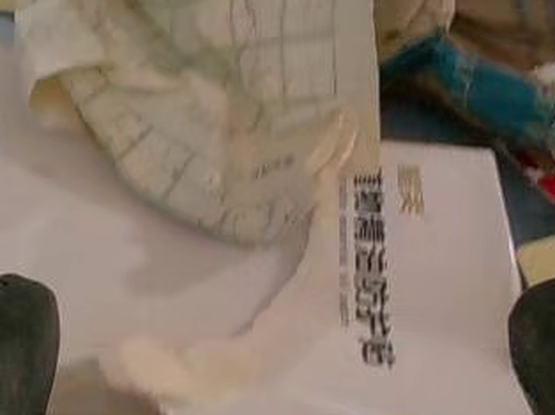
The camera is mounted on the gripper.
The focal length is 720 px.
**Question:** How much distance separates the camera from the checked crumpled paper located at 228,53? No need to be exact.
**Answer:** roughly 154 millimetres

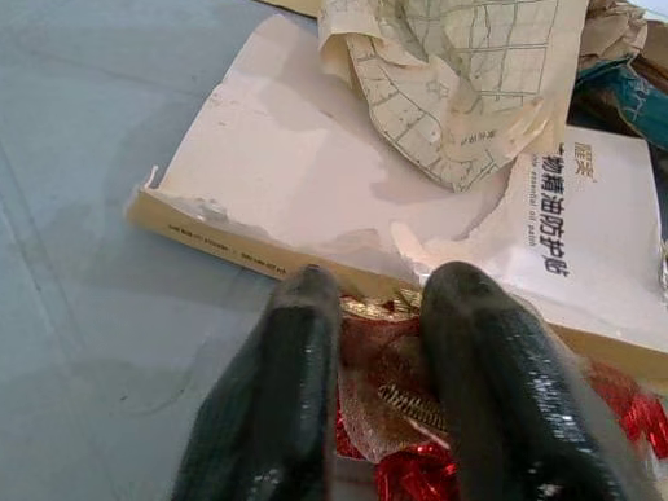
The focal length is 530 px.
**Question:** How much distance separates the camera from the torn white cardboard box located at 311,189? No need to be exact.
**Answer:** roughly 135 millimetres

